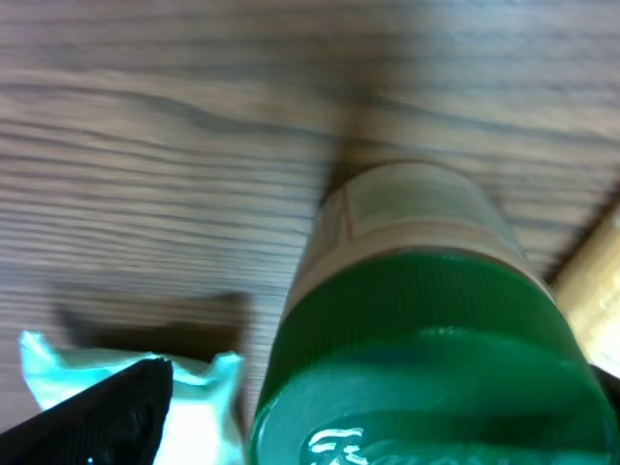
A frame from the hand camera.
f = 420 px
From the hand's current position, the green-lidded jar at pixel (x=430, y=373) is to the right.
